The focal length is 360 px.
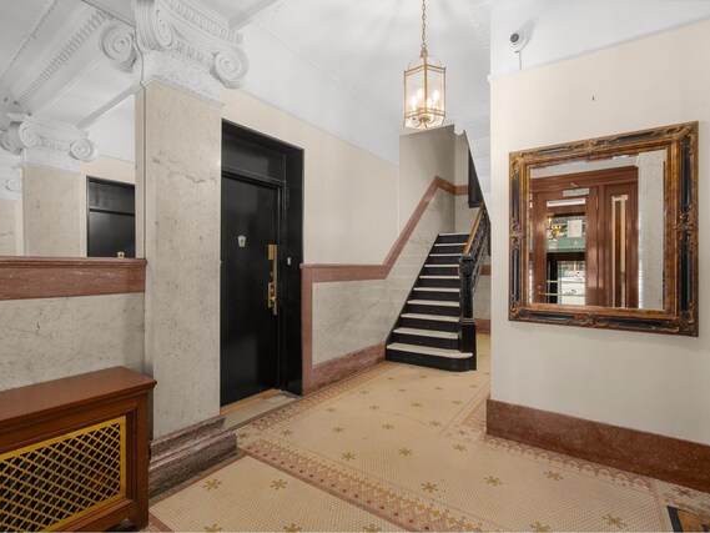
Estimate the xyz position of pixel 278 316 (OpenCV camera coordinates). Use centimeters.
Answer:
(-82, 53, 385)

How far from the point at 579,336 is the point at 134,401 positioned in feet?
9.39

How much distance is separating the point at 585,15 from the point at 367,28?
1729mm

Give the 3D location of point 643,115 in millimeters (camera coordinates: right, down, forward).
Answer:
(1850, -972, 2429)

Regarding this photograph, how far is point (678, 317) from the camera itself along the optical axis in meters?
2.33

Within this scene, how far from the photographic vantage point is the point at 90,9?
2.39 meters

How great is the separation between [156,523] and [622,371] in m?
2.97

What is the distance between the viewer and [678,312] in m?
2.33

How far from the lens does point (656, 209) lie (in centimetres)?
242

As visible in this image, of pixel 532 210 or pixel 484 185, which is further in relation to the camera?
pixel 484 185

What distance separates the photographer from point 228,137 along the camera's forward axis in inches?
128

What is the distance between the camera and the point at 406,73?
2.77 meters

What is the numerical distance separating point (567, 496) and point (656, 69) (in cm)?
268

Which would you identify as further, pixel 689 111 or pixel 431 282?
pixel 431 282

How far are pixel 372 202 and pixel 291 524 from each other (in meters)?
3.86

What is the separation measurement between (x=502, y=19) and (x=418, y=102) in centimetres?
95

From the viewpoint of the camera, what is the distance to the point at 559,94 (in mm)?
2686

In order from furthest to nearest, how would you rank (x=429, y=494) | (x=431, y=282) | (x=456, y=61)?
(x=431, y=282) → (x=456, y=61) → (x=429, y=494)

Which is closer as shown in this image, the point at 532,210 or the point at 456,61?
the point at 532,210

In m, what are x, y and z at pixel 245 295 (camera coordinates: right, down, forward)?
(-1.08, 0.28, 3.53)

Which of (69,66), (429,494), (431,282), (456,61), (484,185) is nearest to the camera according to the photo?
(429,494)

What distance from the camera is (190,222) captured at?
241 centimetres

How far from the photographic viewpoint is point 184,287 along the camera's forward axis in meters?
2.38
